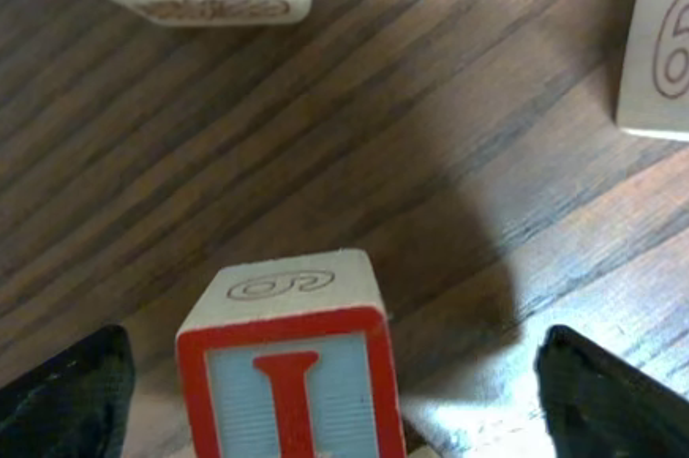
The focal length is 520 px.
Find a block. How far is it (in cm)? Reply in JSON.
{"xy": [285, 352], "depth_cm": 7.0}
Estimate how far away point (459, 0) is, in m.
0.096
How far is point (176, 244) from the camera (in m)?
0.101
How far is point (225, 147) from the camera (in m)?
0.099
